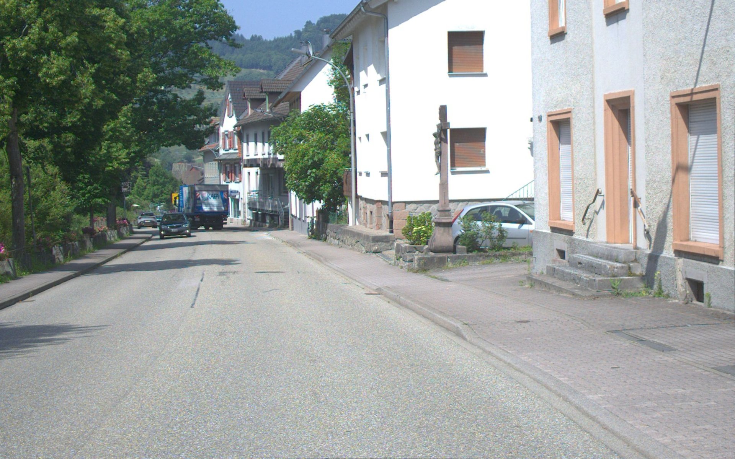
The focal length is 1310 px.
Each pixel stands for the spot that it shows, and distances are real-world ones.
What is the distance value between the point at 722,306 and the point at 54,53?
21.8 meters

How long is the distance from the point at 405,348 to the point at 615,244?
7.57 m

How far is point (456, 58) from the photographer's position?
40239mm

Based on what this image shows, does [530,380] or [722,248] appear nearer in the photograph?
[530,380]

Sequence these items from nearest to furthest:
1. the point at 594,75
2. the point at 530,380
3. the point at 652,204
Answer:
the point at 530,380
the point at 652,204
the point at 594,75

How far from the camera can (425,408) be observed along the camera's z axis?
10304 mm

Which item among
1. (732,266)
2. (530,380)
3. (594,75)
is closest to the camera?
(530,380)

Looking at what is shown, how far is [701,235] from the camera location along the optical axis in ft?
60.5

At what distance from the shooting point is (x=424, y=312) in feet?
66.7

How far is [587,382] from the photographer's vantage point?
37.0 ft

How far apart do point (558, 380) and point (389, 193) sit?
105ft

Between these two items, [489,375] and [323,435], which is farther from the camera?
[489,375]

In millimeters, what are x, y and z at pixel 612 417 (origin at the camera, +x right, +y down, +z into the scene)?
(1806, 1398, 9568)

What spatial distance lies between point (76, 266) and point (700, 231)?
75.2 feet

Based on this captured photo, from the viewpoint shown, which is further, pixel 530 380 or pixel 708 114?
pixel 708 114

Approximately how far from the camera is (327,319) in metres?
18.8

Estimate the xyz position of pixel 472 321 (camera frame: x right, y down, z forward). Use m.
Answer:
(1.38, 1.24, 16.82)

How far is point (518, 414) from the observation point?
992cm

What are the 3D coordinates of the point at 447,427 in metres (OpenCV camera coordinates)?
(0.59, 1.43, 9.30)

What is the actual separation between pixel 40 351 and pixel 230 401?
17.6 feet

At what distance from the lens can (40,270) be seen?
33.9m

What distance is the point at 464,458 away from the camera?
8.16 meters

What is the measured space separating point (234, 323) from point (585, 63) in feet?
29.7
